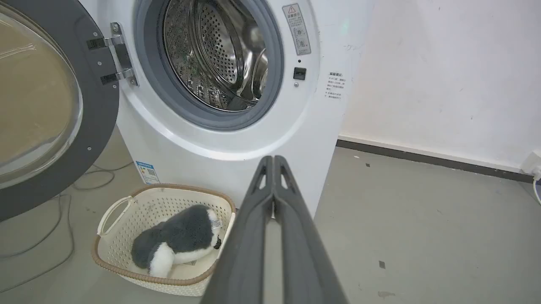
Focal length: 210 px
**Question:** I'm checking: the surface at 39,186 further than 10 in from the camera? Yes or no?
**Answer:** yes

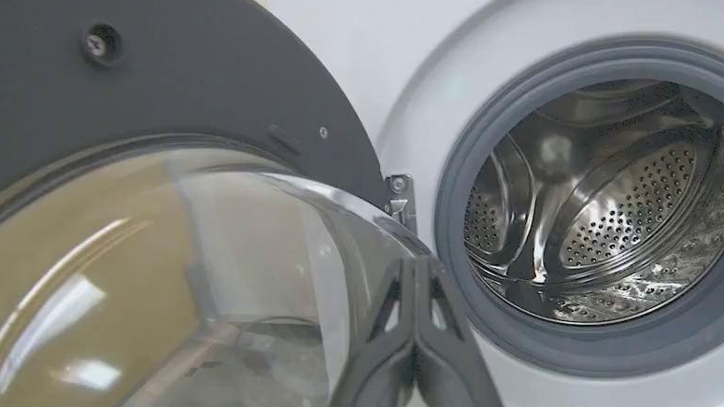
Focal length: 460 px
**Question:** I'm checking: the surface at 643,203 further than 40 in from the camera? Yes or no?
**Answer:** no

